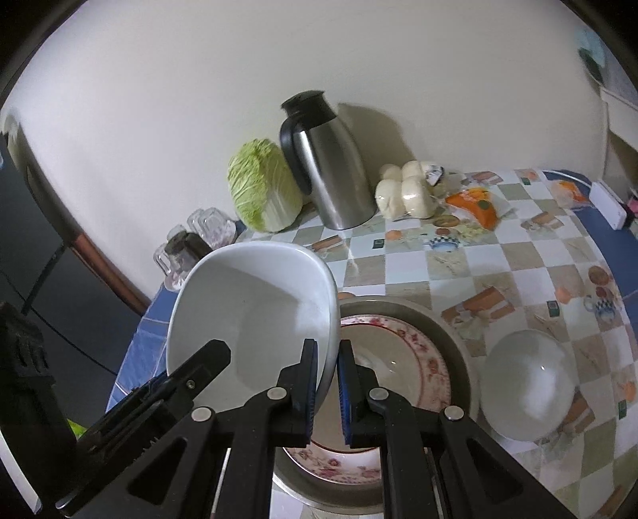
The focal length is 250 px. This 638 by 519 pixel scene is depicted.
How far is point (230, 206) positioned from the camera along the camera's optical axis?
0.672 m

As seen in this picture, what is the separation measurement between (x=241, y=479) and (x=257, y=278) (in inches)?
5.15

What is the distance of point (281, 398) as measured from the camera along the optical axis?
74mm

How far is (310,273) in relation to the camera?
13.7cm

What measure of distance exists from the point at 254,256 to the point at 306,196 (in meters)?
0.488

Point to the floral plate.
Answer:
(403, 359)

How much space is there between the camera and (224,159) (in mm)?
552

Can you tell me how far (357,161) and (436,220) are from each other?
0.181 metres

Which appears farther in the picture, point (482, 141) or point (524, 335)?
point (482, 141)

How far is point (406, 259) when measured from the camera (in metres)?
0.374

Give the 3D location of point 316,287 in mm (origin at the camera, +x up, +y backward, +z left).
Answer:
(-4, -141, 4)

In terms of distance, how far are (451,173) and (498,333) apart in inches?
15.79

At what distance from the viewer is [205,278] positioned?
14.9 centimetres

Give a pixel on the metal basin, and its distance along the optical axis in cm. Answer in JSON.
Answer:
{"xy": [447, 339], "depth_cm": 21.4}

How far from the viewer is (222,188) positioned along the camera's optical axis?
0.627m

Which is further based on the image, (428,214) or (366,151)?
(366,151)

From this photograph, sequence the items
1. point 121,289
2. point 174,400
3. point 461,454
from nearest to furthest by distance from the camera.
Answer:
point 461,454
point 174,400
point 121,289

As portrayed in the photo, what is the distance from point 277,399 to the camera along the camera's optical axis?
0.073 meters

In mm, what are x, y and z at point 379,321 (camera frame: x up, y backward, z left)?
(-43, -258, -60)
